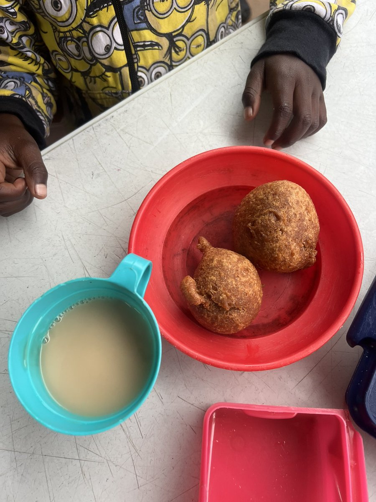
Work out how far the cup rim seen at [29, 387] is from the camera's viewpoint.
Answer: Its depth is about 27.0 centimetres.
What's the camera depth reading for the fried dough ball seen at [223, 290]?
Answer: Its depth is about 30.9 centimetres.
Tell me the distance from the viewpoint to the black sleeve cuff seen at [300, 39].
Answer: About 37.0 centimetres from the camera.
For this image, determine the depth of the red bowl seen at [283, 295].
Answer: Close to 35.3 centimetres.
